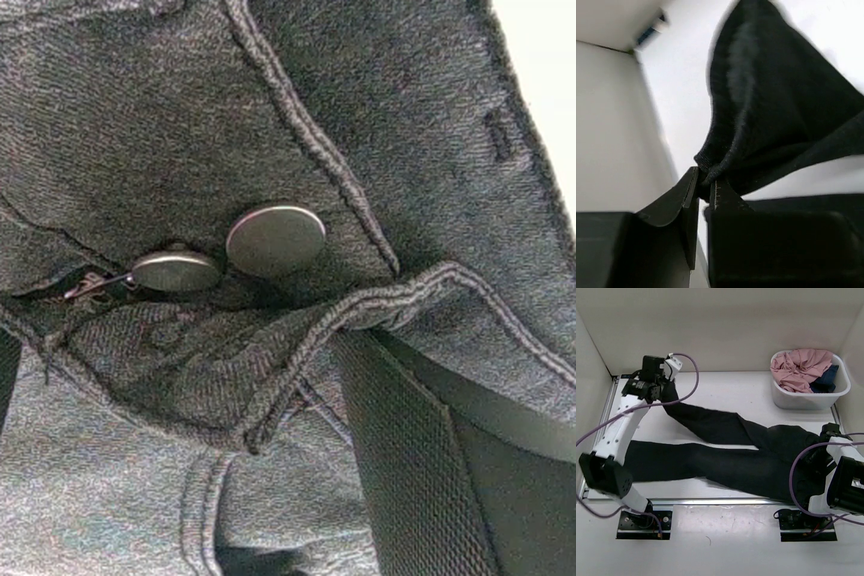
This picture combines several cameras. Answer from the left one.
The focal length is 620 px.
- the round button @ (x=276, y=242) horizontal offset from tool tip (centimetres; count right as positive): 2.0
